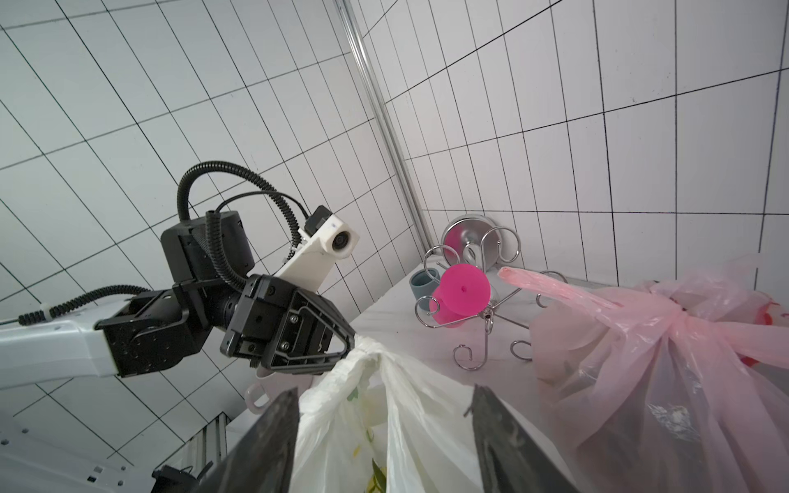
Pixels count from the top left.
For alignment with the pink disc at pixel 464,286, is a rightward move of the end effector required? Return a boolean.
true
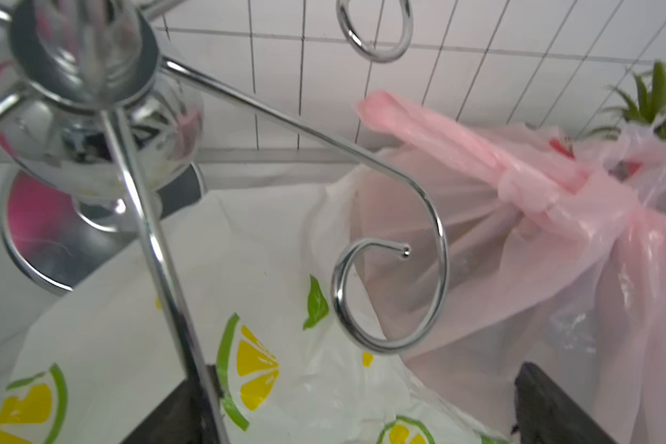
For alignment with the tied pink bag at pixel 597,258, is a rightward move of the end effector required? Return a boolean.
true
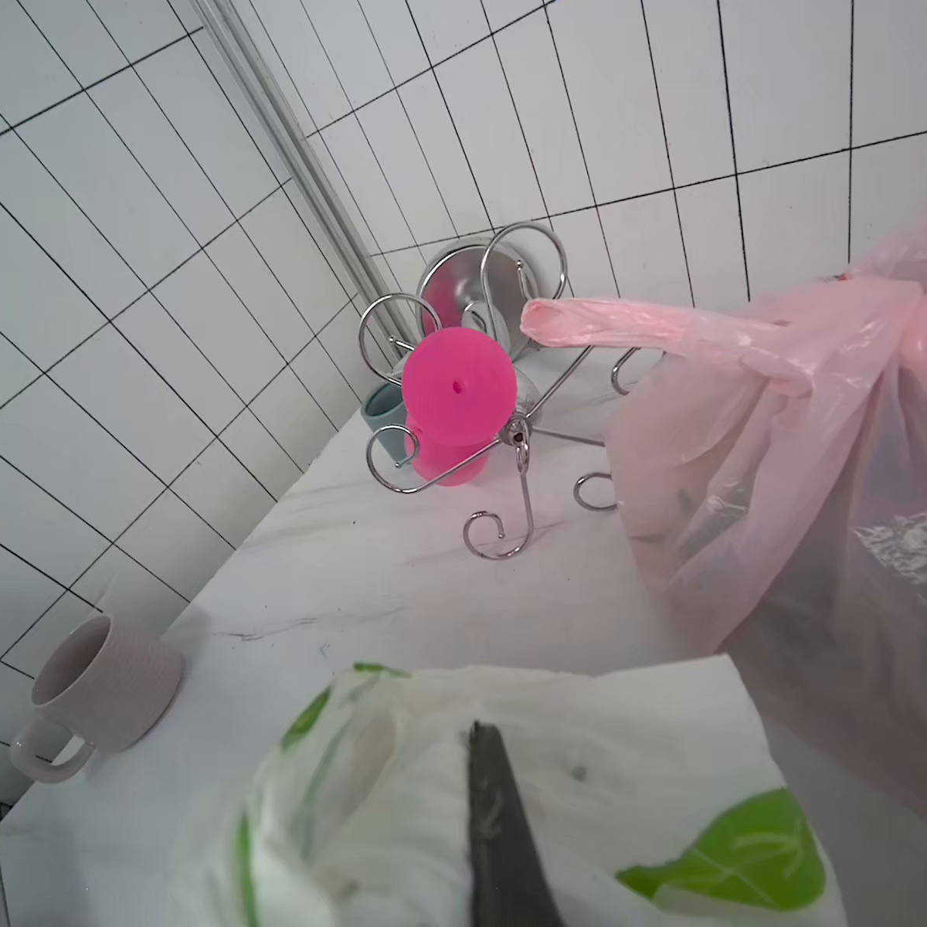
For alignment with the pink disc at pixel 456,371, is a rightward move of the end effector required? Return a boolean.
false
